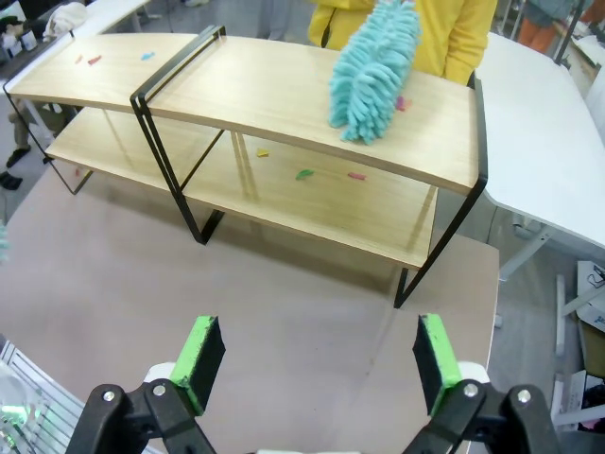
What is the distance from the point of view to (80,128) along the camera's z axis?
2.096 feet

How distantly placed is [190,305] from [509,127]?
3.243ft

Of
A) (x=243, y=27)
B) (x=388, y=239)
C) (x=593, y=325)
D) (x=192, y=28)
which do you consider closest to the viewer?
(x=388, y=239)

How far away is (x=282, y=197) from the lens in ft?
1.74

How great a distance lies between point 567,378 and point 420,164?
1499mm

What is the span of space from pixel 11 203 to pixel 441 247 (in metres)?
2.49

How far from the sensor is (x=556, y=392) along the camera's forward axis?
1086mm

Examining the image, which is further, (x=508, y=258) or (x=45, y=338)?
(x=508, y=258)

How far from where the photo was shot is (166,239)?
0.68m

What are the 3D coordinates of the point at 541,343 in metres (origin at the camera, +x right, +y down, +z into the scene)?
(1.086, 0.502, 1.237)

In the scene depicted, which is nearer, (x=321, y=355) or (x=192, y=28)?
(x=321, y=355)

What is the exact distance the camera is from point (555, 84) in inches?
41.70

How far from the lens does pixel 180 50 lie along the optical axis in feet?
1.40

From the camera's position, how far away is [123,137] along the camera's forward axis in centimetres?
61.5

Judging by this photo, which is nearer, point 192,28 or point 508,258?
point 508,258

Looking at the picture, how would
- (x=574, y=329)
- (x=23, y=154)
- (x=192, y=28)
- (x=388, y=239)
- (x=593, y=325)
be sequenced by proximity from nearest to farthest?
(x=388, y=239), (x=593, y=325), (x=574, y=329), (x=23, y=154), (x=192, y=28)

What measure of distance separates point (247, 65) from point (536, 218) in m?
0.74

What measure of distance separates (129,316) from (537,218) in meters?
0.94

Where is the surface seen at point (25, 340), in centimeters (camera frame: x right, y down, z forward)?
(-60.6, 23.3, 53.8)

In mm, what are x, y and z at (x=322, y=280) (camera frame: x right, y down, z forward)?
(37, 87, 636)

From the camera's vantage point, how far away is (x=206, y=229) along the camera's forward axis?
68.5cm

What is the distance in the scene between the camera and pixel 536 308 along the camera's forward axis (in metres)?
1.33

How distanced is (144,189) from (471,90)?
2.309 ft
